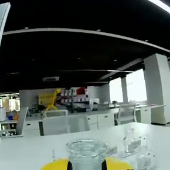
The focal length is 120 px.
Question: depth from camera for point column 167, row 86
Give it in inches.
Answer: Maybe 146.4 in.

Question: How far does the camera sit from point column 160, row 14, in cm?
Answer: 218.5 cm or so.

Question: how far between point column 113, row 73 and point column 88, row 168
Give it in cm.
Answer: 582.1 cm or so.

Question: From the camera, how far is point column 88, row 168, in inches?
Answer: Somewhere near 3.3 in.

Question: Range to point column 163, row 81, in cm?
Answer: Roughly 370.8 cm.

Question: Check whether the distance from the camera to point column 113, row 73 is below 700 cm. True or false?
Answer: True.

